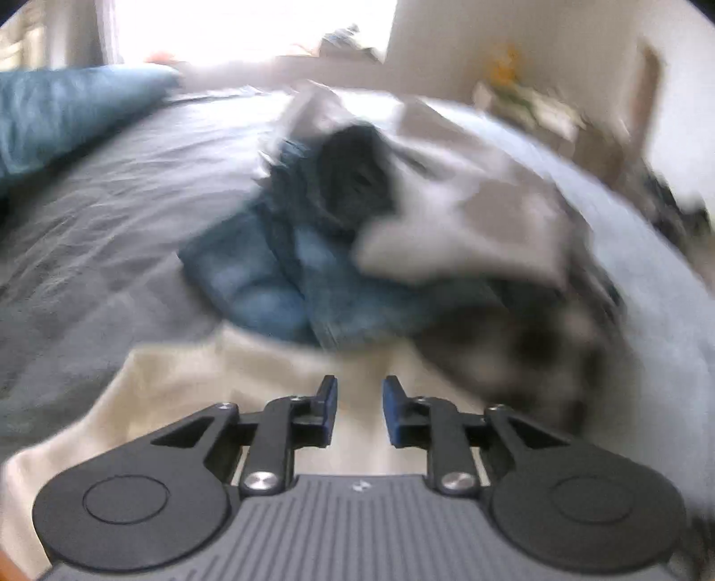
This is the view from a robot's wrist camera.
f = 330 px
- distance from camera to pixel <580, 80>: 1372 millimeters
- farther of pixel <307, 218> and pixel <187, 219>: pixel <187, 219>
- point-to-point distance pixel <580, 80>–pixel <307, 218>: 2265 millimeters
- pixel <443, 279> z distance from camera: 201 millimeters
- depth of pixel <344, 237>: 213 millimeters
